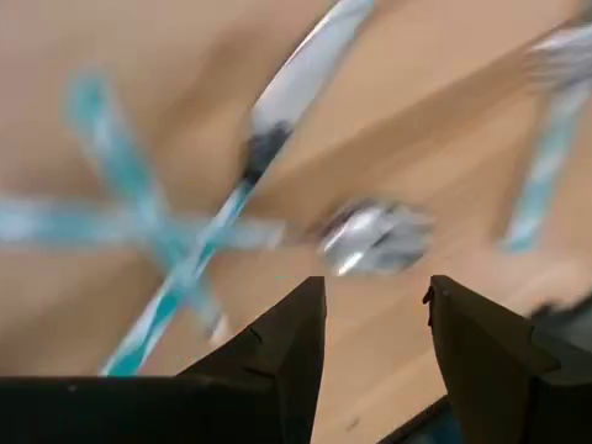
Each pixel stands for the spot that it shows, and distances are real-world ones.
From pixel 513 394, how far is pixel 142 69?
0.478 ft

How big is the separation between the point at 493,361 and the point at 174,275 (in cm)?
13.5

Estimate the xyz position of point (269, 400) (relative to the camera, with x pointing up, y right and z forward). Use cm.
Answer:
(-2.7, -0.4, 6.1)

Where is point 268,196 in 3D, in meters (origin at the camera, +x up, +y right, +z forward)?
(0.011, -0.011, 0.173)

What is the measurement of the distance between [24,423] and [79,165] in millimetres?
127

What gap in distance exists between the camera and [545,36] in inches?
7.38

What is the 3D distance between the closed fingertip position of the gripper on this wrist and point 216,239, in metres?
0.085

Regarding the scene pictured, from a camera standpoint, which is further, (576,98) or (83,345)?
(576,98)

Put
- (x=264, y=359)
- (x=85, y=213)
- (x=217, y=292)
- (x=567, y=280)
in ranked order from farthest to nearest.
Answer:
(x=567, y=280) → (x=217, y=292) → (x=85, y=213) → (x=264, y=359)

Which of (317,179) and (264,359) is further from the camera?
(317,179)

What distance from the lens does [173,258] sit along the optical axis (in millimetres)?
169

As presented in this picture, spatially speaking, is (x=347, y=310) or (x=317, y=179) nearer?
(x=317, y=179)

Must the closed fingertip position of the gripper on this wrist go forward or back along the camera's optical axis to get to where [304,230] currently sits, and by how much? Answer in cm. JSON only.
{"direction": "forward", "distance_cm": 7.5}

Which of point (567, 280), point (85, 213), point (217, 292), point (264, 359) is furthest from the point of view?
point (567, 280)

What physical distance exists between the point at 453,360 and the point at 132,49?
0.138 m

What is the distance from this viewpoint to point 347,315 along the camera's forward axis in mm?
206

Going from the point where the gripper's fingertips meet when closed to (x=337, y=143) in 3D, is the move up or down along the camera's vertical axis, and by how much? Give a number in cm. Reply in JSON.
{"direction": "up", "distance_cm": 5.4}

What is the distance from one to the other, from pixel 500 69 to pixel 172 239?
171 mm

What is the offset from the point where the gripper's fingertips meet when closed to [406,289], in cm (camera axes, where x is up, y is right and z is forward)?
(-1.6, 3.9, 10.5)

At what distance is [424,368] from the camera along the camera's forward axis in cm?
23.7

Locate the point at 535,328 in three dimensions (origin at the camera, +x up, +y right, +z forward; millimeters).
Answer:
(-20, 44, 69)

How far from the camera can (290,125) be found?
166mm

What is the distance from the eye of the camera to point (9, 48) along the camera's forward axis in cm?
13.2

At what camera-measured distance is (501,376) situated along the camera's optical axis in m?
0.064

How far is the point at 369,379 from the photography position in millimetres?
226

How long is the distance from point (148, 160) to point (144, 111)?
0.058 feet

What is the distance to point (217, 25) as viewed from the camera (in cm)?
14.6
